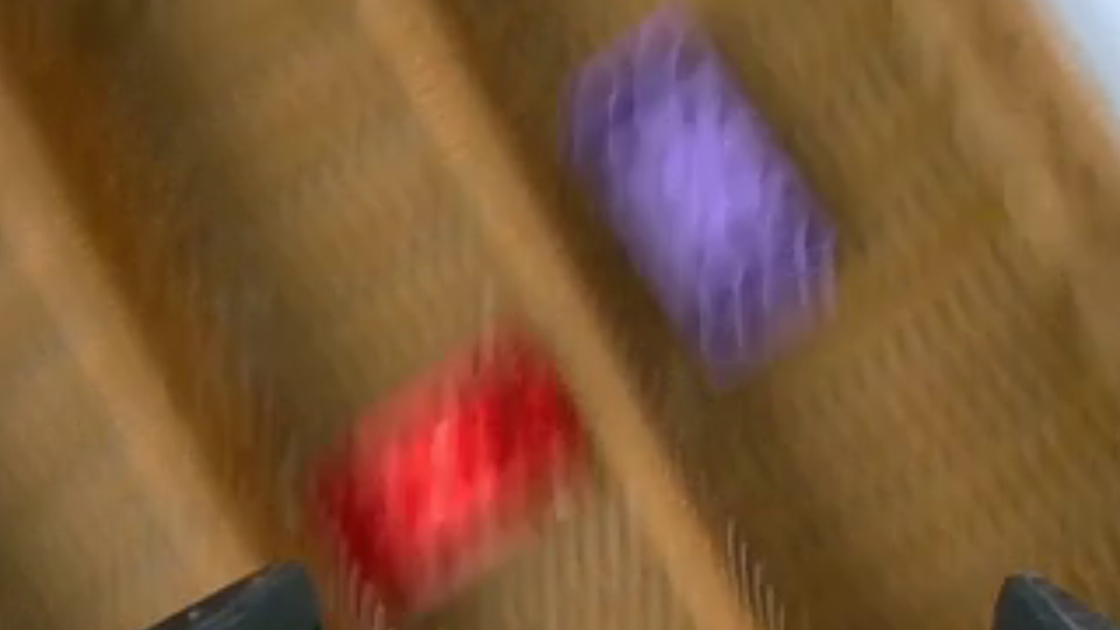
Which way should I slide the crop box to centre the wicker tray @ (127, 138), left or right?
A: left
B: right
A

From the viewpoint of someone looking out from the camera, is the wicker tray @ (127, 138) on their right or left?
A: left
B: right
A

